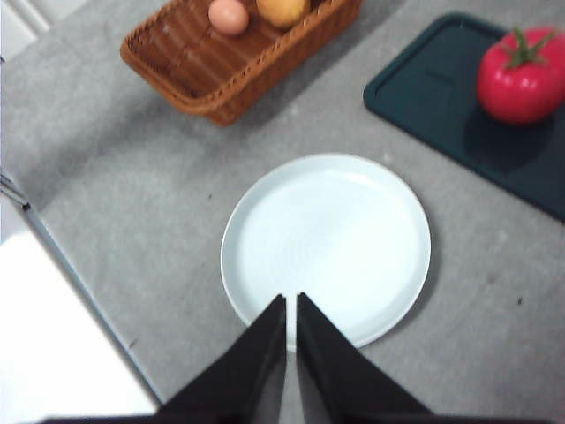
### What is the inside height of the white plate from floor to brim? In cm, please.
1.4

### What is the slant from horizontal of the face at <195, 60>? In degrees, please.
3

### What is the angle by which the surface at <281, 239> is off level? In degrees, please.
2

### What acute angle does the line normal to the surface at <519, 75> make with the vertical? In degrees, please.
21

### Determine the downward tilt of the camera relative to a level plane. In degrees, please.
58

